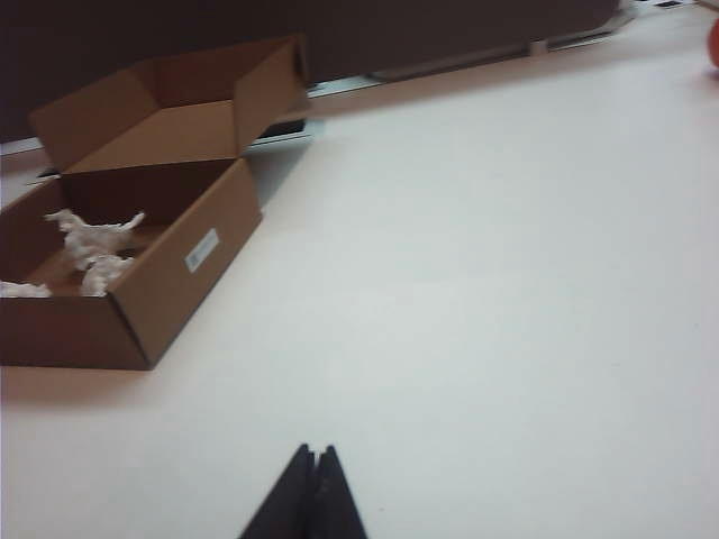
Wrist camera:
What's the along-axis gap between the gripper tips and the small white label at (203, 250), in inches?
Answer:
Estimated 10.3 in.
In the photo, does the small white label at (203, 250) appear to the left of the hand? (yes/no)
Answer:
yes
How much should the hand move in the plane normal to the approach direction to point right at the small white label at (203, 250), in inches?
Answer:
It's 4.6 in left and 4.1 in down.
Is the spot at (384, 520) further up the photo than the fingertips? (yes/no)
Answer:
No.
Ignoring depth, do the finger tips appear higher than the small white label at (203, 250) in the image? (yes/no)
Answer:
No.
